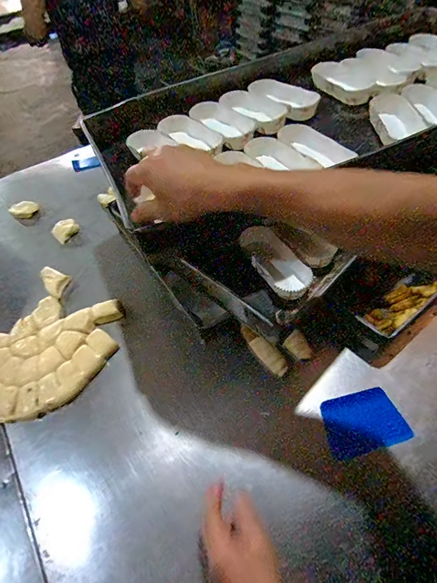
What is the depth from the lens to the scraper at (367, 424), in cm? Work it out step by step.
Opposite edges: (328, 445), (406, 421)
Actual span parallel to the image plane ≈ 13.2 cm
Apparent span = √((406 - 328)² + (445 - 421)²) = 82 px
Focal length ≈ 310 px
Distance from the camera = focal length · actual span / apparent span = 310 · 13.2 / 82 = 49.9 cm
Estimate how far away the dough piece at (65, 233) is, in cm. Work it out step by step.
Opposite edges: (55, 238), (75, 221)
Actual span parallel to the image plane ≈ 6.7 cm
Apparent span = √((75 - 55)² + (238 - 221)²) = 26 px
Distance from the camera = focal length · actual span / apparent span = 310 · 6.7 / 26 = 79.9 cm
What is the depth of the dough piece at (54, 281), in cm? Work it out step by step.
Opposite edges: (40, 272), (69, 285)
Actual span parallel to the image plane ≈ 7.1 cm
Apparent span = √((69 - 40)² + (285 - 272)²) = 32 px
Distance from the camera = focal length · actual span / apparent span = 310 · 7.1 / 32 = 68.8 cm
